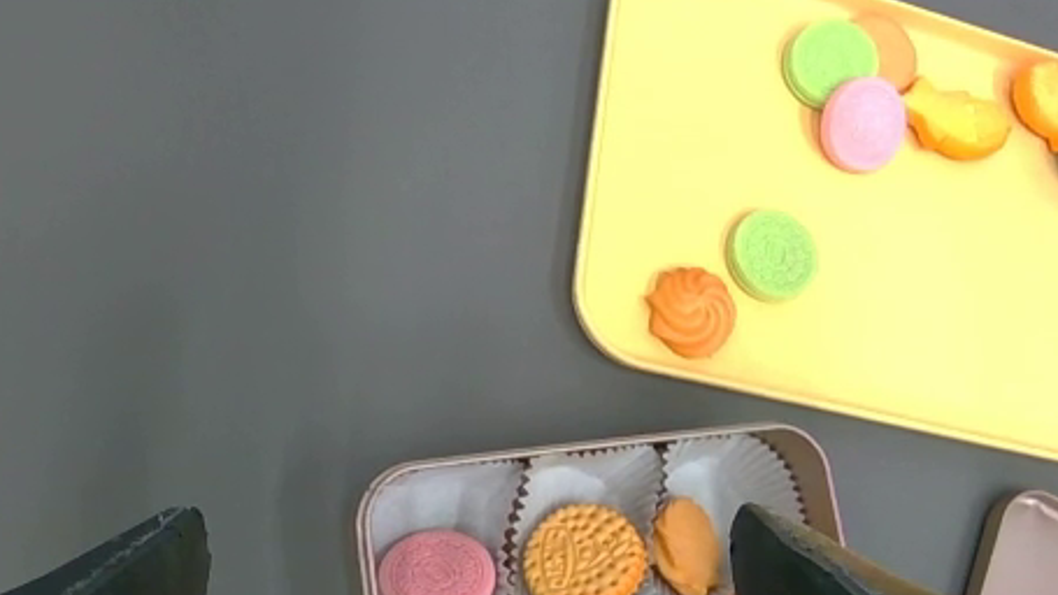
To switch this shot from landscape to portrait, suppose you rotate it a quarter turn to the left, counterclockwise. Would the orange swirl then sit above or below the pink cookie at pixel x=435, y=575?
Answer: above
Filling the blank in 'the pink cookie is to the ___ of the orange swirl', which word makes it true, right or left?
Answer: left
